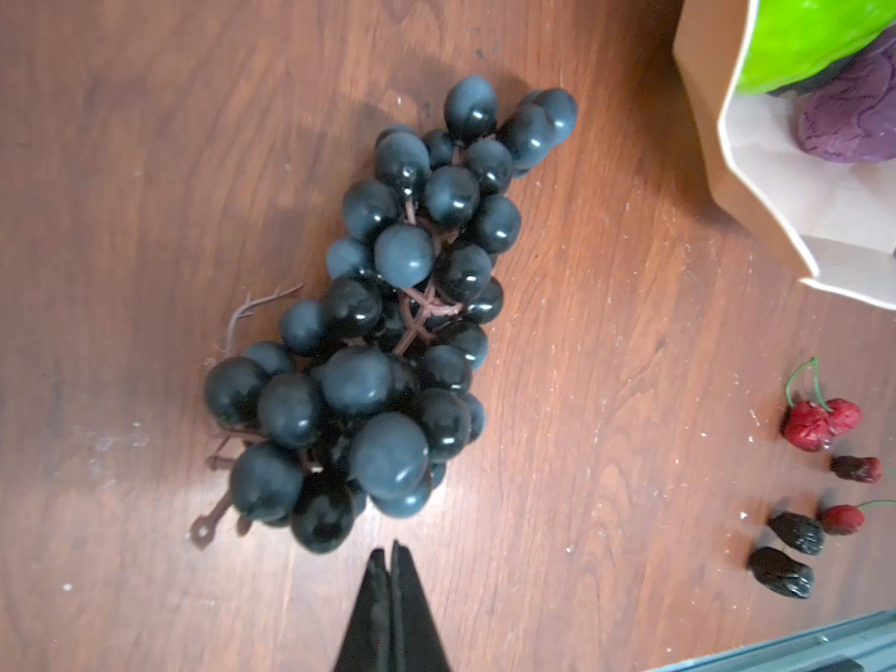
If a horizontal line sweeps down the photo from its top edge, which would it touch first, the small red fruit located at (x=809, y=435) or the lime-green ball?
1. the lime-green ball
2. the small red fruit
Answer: 1. the lime-green ball
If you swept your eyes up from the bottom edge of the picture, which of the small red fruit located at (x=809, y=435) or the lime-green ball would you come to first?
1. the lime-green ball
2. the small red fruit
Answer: 2. the small red fruit
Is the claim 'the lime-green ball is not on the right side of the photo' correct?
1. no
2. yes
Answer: 1. no
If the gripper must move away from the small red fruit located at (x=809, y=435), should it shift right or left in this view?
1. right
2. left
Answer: 2. left
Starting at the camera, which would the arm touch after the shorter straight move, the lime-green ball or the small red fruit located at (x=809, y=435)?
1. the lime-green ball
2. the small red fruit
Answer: 1. the lime-green ball
